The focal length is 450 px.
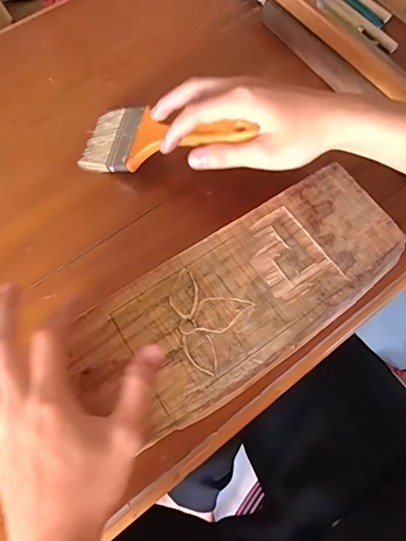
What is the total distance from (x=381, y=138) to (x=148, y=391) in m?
0.263

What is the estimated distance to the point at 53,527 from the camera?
0.850 ft

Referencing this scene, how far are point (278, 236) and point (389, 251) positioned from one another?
0.319ft

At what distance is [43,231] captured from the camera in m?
0.431

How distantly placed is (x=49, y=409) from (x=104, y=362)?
0.236ft

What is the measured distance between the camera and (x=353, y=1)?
0.539 metres

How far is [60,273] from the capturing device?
0.410 m

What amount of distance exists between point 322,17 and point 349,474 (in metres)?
0.469

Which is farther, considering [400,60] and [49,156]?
[400,60]

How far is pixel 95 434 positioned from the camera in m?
0.282

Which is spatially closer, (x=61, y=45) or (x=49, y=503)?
(x=49, y=503)

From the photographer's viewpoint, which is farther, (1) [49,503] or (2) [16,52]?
(2) [16,52]

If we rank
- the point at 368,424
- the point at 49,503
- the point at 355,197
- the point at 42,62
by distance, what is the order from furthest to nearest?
the point at 42,62 → the point at 368,424 → the point at 355,197 → the point at 49,503

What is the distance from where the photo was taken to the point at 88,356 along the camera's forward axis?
0.349 meters

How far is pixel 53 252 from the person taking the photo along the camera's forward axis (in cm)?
42.2

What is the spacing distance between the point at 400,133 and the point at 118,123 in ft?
0.867

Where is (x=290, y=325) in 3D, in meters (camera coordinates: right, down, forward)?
(0.071, 0.045, 0.362)

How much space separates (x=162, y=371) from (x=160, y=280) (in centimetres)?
7.5

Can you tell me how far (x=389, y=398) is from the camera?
0.486 m

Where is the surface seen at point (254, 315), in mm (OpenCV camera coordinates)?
(42, 37, 364)

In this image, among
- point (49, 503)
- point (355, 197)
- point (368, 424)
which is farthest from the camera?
point (368, 424)

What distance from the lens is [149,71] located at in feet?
1.701

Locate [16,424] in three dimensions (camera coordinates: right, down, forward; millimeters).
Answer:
(-117, 96, 283)
